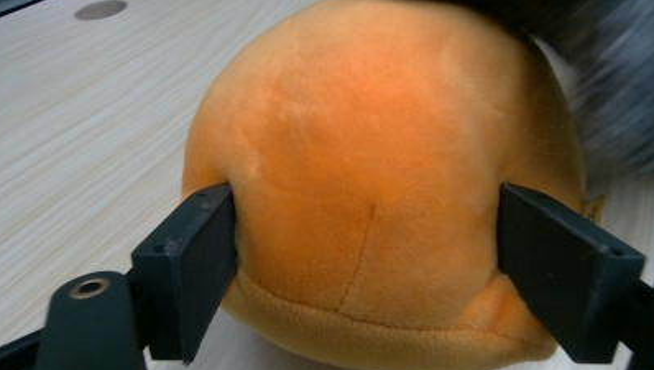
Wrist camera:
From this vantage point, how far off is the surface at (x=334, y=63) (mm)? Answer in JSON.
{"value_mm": 82}
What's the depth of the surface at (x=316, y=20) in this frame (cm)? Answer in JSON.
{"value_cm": 8.9}
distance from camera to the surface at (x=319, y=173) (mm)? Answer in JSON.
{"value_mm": 79}
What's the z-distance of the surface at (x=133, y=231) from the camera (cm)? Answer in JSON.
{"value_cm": 17.5}
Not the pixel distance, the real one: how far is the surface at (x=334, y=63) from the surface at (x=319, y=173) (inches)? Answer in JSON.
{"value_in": 1.0}
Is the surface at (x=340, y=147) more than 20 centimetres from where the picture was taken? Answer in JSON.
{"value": false}
